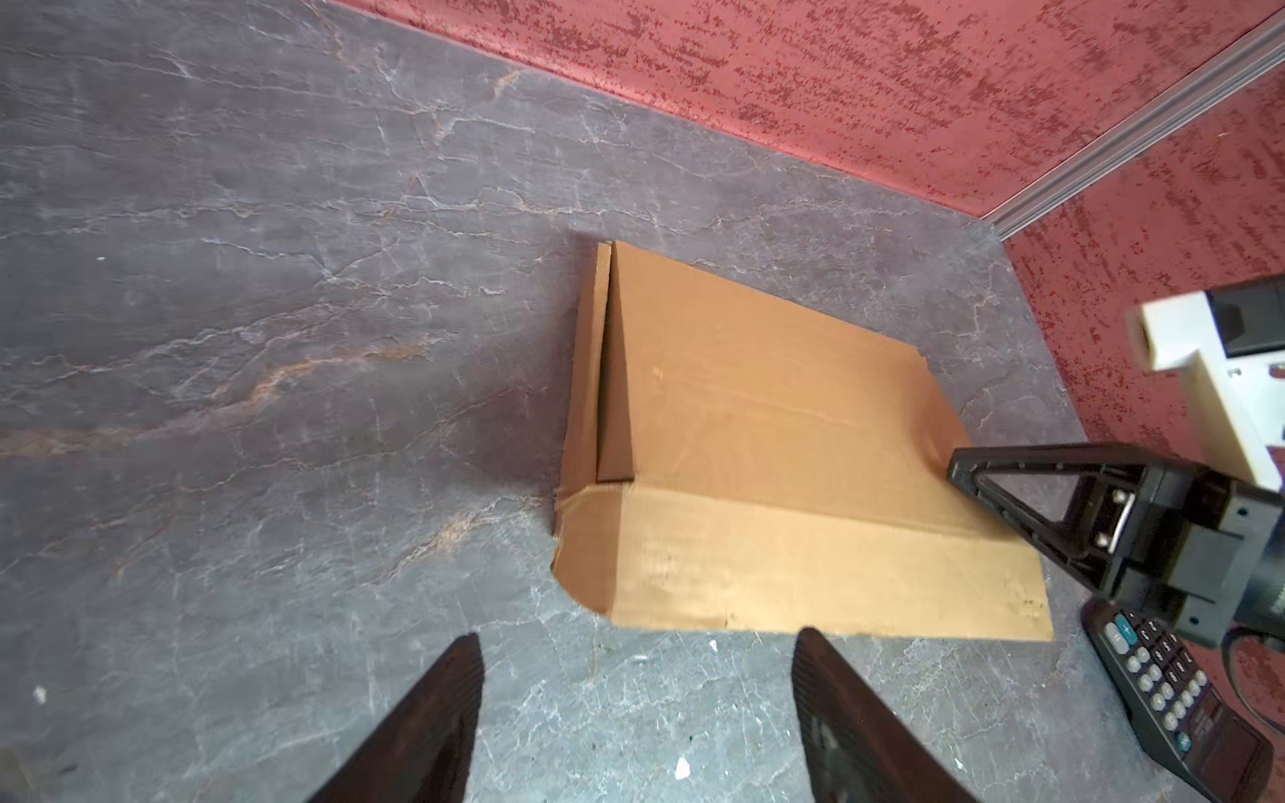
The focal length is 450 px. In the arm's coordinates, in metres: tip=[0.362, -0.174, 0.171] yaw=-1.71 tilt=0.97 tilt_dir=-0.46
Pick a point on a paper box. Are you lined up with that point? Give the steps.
Paper box: pixel (764, 451)
Where the gripper would land if lowered straight down: (508, 635)
Offset right in the picture: about 0.097 m
Offset up in the picture: about 0.074 m
Picture right, in the arm's axes = (cos(yaw), sin(yaw)) = (cos(-1.71), sin(-1.71)) = (-0.139, -0.990)
Picture up, in the arm's axes = (-sin(yaw), cos(yaw)) = (0.990, -0.139)
Move = offset right * picture right + offset up * picture up = 0.097 * (-0.139, -0.990) + 0.074 * (0.990, -0.139) = (0.060, -0.106) m
New position = tip + move = (0.362, -0.174) + (0.060, -0.106) = (0.422, -0.280) m
Length of the move = sqrt(0.060^2 + (-0.106)^2) = 0.122 m
Lined up (within 0.02 m)? 0.122 >= 0.02, so no
